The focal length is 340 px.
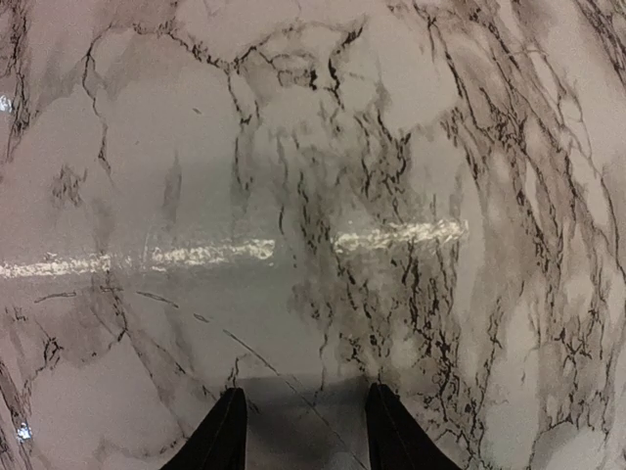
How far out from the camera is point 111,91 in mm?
96

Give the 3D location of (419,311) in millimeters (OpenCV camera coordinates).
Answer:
(34, 24, 95)

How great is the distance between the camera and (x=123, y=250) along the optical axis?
9.5 cm

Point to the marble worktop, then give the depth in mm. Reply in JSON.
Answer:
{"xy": [293, 147], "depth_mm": 96}

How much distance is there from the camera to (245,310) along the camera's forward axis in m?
0.095

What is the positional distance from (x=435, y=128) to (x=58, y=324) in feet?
0.472

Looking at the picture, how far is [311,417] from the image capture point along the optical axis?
95mm

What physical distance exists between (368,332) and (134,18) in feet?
0.445

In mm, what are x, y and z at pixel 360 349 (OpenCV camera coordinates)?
(16, 34, 95)

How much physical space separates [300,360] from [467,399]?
0.192ft

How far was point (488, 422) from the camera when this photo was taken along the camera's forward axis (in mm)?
95

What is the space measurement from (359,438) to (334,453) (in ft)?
0.033

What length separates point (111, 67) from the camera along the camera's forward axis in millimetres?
96

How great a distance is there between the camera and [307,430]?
9.5 cm

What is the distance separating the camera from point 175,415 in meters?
0.095
